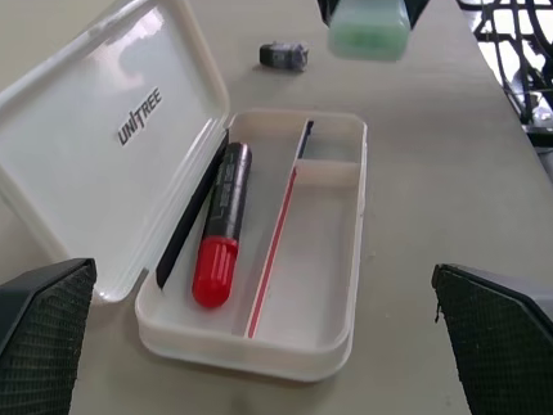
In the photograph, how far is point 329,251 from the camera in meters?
0.26

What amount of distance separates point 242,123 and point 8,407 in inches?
11.35

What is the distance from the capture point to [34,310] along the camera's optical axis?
69 millimetres

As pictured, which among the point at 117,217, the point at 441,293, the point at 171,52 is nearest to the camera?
the point at 441,293

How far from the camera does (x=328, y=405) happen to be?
194 mm

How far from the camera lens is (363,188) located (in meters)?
0.28

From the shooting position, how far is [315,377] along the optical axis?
19.6 cm

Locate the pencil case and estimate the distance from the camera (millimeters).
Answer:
(116, 117), 224 millimeters

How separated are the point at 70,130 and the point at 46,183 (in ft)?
0.09

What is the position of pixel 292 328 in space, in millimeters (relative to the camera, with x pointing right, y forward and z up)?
(6, 215, -52)

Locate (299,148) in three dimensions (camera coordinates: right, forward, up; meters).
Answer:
(0.012, 0.308, 0.035)

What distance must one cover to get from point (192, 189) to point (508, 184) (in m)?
0.18

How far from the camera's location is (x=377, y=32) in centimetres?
23.5

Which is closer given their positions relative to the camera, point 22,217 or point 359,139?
point 22,217

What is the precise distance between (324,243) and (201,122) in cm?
10.4

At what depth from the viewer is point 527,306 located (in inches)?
3.01

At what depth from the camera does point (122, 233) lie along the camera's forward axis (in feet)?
0.70

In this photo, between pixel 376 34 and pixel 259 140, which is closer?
pixel 376 34
